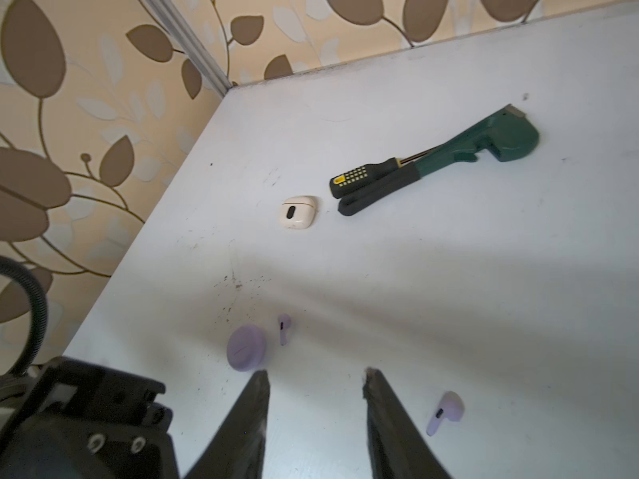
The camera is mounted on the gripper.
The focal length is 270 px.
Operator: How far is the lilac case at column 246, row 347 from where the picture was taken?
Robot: 31.2 centimetres
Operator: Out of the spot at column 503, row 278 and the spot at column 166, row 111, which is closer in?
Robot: the spot at column 503, row 278
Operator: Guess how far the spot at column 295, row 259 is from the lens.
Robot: 36.1 centimetres
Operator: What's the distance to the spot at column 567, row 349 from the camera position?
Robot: 21.0 centimetres
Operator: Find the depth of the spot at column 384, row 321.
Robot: 27.7 centimetres
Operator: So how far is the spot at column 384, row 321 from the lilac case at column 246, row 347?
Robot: 15.9 centimetres
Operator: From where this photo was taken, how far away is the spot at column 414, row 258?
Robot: 29.2 centimetres
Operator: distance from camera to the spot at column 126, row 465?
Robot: 13.2 centimetres
